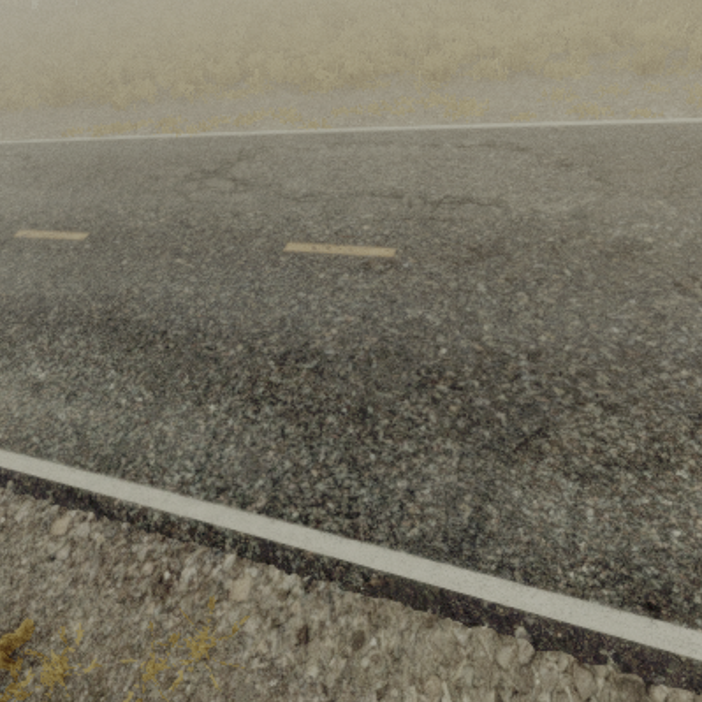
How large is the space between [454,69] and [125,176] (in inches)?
271

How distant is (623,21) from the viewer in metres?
11.0

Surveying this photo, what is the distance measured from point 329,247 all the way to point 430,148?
2853 mm

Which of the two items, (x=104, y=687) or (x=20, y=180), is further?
(x=20, y=180)

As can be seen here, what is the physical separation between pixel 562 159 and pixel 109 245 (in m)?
6.76

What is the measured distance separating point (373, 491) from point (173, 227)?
17.4ft

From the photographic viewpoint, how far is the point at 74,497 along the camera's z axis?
217 inches

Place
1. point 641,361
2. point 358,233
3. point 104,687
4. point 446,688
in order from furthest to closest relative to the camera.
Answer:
point 358,233
point 641,361
point 104,687
point 446,688

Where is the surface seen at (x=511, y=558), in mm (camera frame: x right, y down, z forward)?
(1174, 1515, 4525)

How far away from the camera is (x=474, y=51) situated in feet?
37.8

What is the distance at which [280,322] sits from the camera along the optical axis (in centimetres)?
649

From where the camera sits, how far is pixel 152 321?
687 cm

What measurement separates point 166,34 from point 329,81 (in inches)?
318

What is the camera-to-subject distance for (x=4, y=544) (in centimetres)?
538

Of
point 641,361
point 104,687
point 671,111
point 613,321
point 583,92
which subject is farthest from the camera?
point 583,92

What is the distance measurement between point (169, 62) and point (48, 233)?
8.85m

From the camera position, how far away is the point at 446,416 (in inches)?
211

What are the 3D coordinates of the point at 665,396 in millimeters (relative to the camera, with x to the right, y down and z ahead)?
(2696, 356, 5154)

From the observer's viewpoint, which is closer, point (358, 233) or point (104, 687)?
point (104, 687)

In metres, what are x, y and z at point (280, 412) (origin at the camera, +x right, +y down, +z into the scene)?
(-0.72, 0.58, 5.68)

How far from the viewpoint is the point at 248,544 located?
16.2 feet

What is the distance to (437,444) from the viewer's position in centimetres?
520

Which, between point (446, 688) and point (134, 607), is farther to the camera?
point (134, 607)
